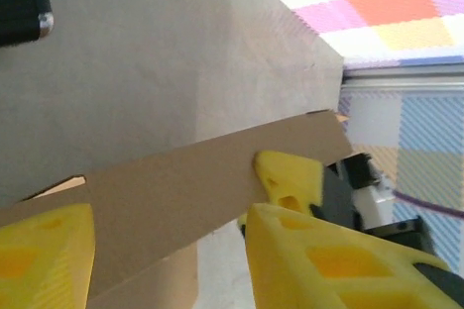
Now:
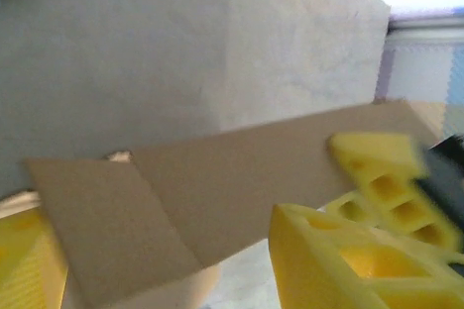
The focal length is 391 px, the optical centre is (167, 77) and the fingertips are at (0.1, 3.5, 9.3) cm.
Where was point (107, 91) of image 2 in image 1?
[77, 144]
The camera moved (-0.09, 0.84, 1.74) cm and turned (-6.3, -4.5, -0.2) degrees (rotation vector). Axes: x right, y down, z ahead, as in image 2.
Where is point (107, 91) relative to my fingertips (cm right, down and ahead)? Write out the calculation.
Same point in image 1: (77, 144)
Lens distortion: small
Without the rotation = (77, 144) rotated by (6.3, 4.5, 0.2) degrees = (110, 99)
Parallax in y = 99 − 91 = 8 px, too small to triangulate
Estimated depth ≈ 31.3 cm
Right of the camera = (x − centre x) × depth ÷ focal length = (107 − 167) × 31.3 ÷ 391 = -4.8 cm
Down from the camera = (y − centre y) × depth ÷ focal length = (91 − 77) × 31.3 ÷ 391 = 1.1 cm
Offset = (right, down, depth) − fingertips = (-4.8, 1.1, 31.3) − (0.1, 3.5, 9.3) = (-4.9, -2.4, 22.0) cm
Between the fingers? no
